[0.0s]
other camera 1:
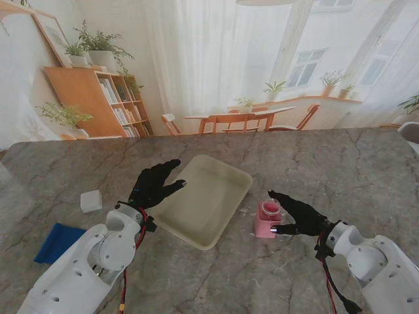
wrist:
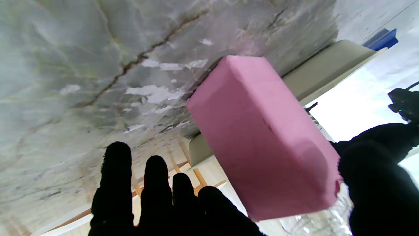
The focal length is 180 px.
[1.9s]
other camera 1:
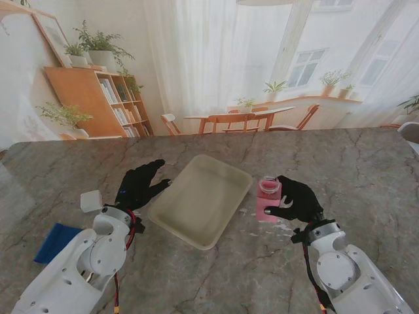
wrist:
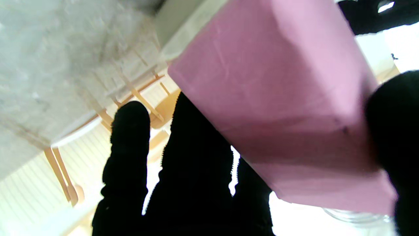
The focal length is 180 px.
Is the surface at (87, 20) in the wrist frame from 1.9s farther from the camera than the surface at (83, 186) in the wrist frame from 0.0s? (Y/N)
N
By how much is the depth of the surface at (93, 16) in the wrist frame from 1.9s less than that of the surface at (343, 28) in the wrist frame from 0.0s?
2.1 in
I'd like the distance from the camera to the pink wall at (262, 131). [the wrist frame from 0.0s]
4.2 in
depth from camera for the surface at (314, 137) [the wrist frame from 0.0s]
4.6 in
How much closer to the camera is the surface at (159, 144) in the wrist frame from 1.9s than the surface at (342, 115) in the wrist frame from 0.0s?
28.5 in
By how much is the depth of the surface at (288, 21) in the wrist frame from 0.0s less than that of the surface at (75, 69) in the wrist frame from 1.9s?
3.0 in
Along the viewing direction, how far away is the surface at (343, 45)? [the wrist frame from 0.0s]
8.7 in
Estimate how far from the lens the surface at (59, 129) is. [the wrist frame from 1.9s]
13.8 in
